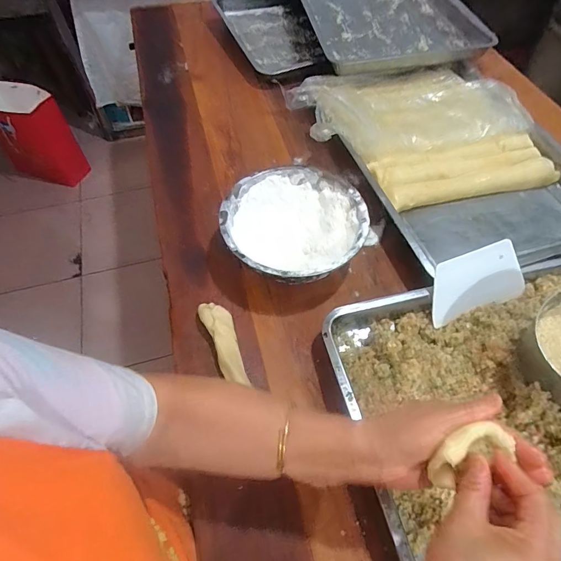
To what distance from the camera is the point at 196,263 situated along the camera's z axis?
2.080 feet

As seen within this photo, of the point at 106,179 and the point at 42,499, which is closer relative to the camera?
the point at 42,499

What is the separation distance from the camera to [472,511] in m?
0.277

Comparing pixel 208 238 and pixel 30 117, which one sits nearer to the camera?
pixel 208 238

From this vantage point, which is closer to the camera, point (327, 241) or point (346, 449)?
point (346, 449)

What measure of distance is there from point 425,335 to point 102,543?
45.7 cm

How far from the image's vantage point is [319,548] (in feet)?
1.353

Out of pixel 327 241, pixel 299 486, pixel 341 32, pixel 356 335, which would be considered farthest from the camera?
pixel 341 32

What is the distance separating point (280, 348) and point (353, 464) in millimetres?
230

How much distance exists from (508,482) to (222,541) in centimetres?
30.4

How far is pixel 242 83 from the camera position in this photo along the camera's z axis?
87.8 cm

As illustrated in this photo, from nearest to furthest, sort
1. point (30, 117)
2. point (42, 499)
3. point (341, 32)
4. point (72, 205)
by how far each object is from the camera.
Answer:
point (42, 499), point (341, 32), point (30, 117), point (72, 205)

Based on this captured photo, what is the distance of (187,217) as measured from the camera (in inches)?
27.72

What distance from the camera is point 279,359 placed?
533mm

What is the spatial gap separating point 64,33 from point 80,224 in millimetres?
760

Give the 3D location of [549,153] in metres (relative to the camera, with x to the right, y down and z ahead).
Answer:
(0.533, -0.252, 0.743)

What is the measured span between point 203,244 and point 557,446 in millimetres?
565

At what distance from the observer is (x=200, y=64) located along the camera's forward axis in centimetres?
93.5

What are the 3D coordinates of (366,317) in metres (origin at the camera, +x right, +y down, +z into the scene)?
(0.123, 0.053, 0.538)

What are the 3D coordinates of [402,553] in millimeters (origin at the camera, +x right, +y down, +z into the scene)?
(120, 268, 368)

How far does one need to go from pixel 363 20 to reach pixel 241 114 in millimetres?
402

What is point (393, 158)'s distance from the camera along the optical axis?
2.319 feet

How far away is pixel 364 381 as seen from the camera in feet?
1.624
